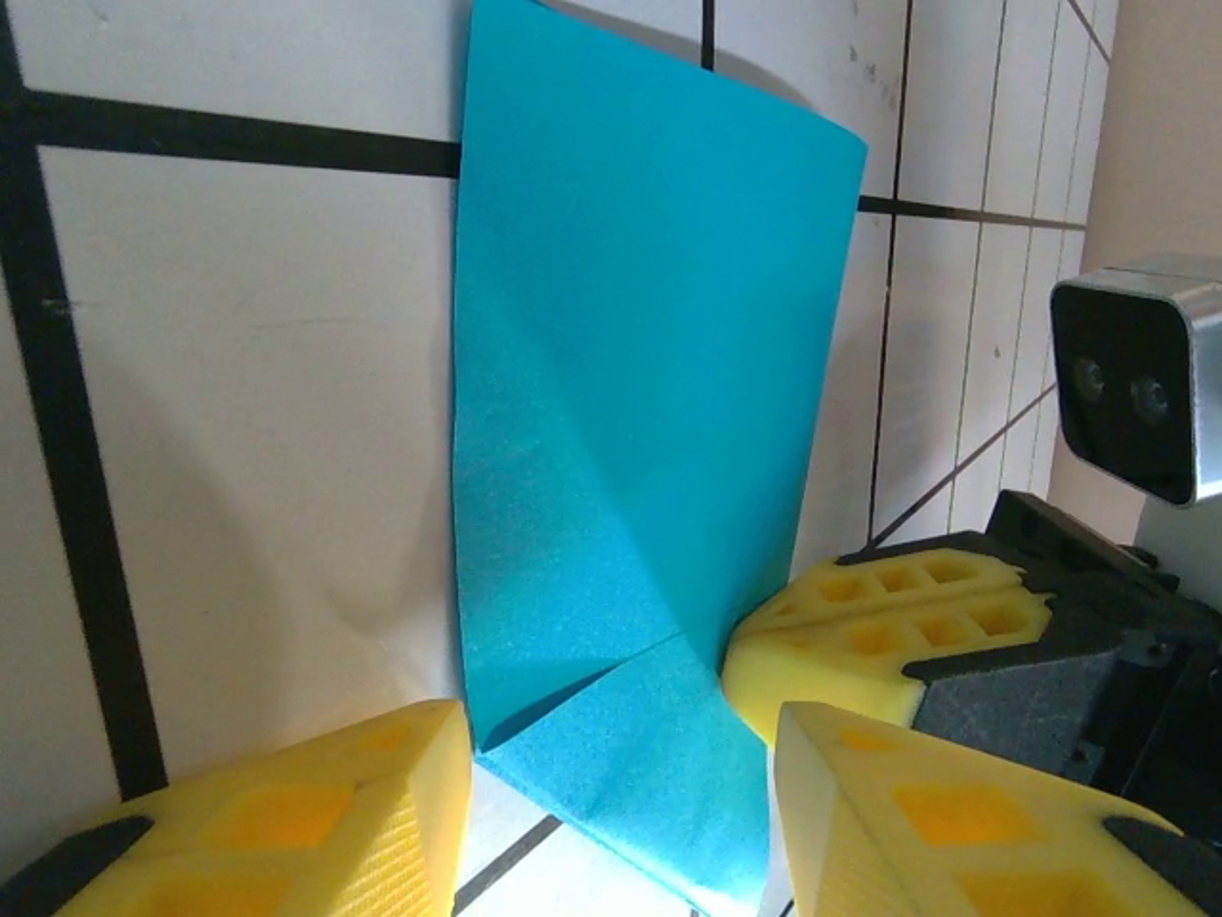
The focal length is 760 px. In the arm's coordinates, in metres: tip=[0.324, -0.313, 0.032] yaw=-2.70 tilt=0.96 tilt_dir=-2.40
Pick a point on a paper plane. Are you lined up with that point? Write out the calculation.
Paper plane: pixel (631, 383)
Spot straight below the gripper: (492, 685)
Gap right in the image ≈ 0.030 m
Gap up in the image ≈ 0.040 m
Image right, in the arm's axes = (cos(yaw), sin(yaw)) = (cos(-2.70), sin(-2.70)) = (-0.904, -0.427)
Image up, in the arm's axes = (-sin(yaw), cos(yaw)) = (0.427, -0.904)
Move = gap right × image right + gap up × image up = 0.030 × (-0.904, -0.427) + 0.040 × (0.427, -0.904) = (-0.010, -0.049) m
Target = tip + move = (0.324, -0.313) + (-0.010, -0.049) = (0.314, -0.362) m
Length of the move = √((-0.010)² + (-0.049)²) = 0.050 m
Lined up (within 0.02 m)? 0.050 ≥ 0.02, so no
